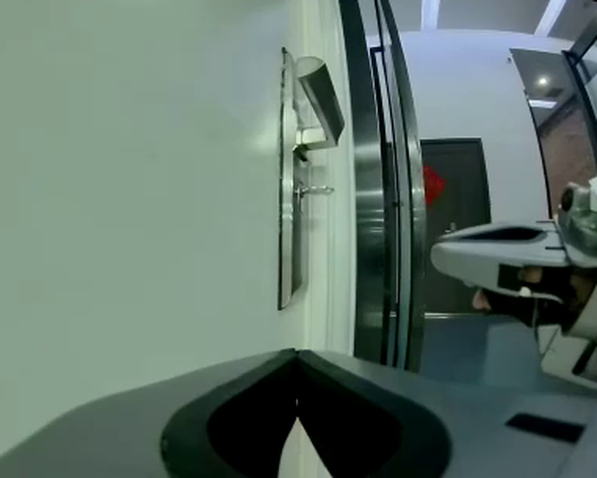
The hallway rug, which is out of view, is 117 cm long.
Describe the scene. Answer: A dark gripper at the bottom of the view faces a pale door with a metal lever handle and a key in its lock. To the right, past a shiny metal frame, is a room with a dark door, white walls and ceiling lights. Part of a white and grey robotic device is at the right edge.
Find out if the point @ 287,206 is farther than 600 mm from the camera
Yes or no? Answer: No.
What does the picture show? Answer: A gripper's view of a pale door with a metal handle, with a room and part of a robotic device to the right.
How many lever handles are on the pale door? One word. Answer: One
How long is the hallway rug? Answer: 117 cm
